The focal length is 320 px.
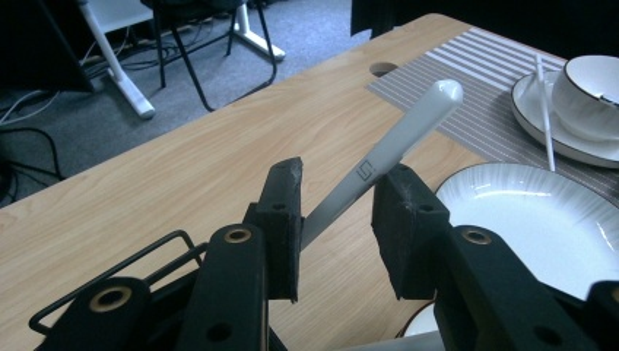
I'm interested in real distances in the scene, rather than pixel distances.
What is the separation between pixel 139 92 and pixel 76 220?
4.568 ft

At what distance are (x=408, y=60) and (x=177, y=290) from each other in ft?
1.775

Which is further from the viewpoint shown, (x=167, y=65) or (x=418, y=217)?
(x=167, y=65)

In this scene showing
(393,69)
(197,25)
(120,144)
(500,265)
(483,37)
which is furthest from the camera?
(197,25)

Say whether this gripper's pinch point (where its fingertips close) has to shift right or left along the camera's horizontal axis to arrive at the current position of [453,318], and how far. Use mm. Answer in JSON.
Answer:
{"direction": "right", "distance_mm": 22}

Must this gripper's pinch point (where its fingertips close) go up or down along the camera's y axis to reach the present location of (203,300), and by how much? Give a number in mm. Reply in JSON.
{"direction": "down", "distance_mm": 19}

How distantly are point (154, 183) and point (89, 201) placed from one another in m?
0.067

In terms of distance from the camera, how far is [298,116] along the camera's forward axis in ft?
1.413

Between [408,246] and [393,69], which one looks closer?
[408,246]

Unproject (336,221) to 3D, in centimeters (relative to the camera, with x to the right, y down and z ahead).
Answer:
(2.7, 4.5, 32.0)

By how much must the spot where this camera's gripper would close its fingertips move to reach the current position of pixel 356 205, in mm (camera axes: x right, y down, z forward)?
(39, 28, 220)

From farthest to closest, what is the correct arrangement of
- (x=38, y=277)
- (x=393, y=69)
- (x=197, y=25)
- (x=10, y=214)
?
(x=197, y=25)
(x=393, y=69)
(x=10, y=214)
(x=38, y=277)

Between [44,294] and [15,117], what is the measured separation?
169.9cm

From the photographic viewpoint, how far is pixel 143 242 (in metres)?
0.307

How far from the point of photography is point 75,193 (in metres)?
0.348

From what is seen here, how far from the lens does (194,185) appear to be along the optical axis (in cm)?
35.4

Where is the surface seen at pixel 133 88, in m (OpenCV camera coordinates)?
(-0.856, -0.426, 1.533)

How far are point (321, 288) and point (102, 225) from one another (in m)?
0.230

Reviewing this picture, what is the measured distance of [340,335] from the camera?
0.249 m

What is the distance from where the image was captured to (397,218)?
8.2 cm

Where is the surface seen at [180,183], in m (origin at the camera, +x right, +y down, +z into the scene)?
(-0.145, 0.008, 0.355)

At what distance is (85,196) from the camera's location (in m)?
0.345

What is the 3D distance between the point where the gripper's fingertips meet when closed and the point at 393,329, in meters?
0.193

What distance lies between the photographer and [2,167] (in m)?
1.192

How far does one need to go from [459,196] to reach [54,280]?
0.382m

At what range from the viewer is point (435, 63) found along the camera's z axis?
0.515 metres

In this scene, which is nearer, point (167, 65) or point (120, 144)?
point (120, 144)
